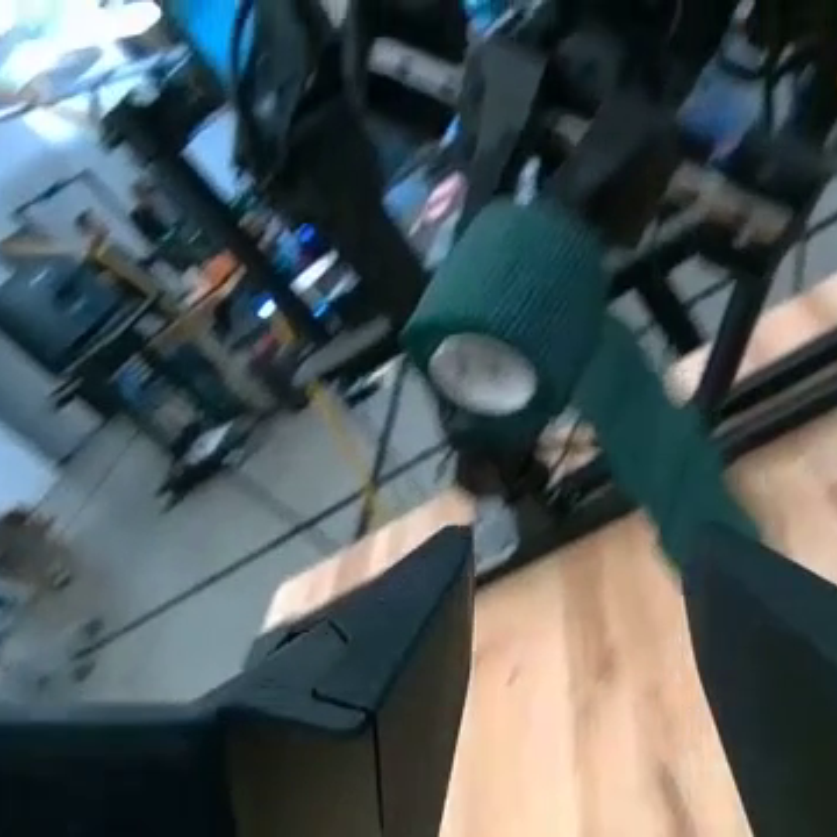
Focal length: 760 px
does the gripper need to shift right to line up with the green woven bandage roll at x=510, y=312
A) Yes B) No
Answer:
B
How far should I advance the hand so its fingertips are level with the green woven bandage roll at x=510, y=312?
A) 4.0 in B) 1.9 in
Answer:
A
